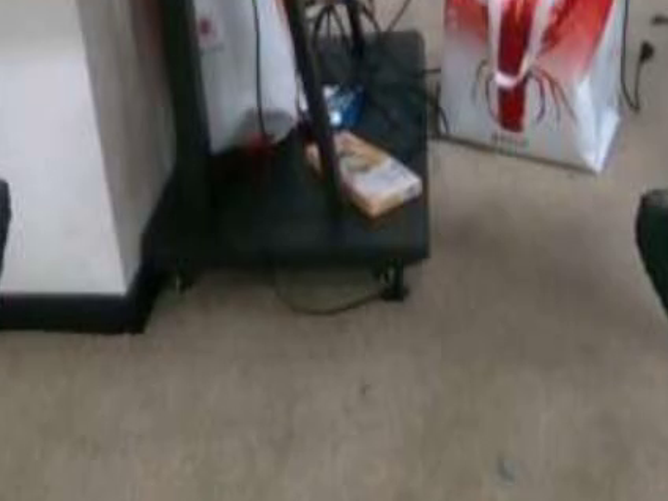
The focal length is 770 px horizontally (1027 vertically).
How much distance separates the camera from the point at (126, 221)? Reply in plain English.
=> The point at (126, 221) has a depth from the camera of 42.3 inches.
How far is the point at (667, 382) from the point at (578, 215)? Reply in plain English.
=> The vector from the point at (667, 382) to the point at (578, 215) has a length of 12.6 inches.
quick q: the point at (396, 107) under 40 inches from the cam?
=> no
